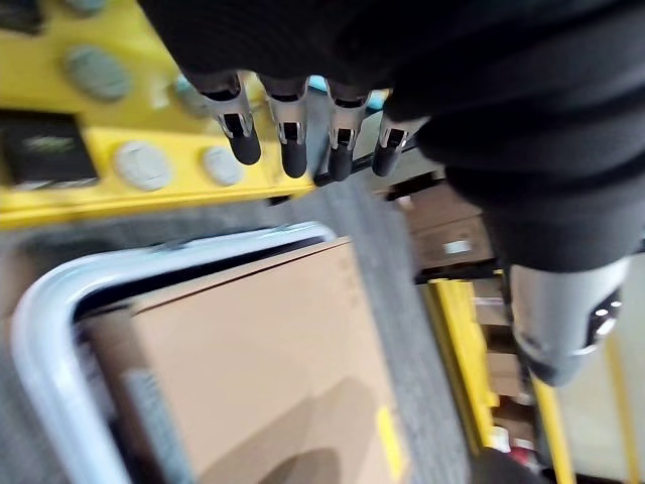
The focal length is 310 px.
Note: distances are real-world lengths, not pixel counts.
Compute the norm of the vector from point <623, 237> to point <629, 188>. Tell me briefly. The distance is about 20 mm.
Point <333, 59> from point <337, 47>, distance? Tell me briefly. My estimate is 4 mm.
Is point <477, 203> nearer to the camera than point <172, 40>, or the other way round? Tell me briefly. Point <172, 40>, by the look of it.
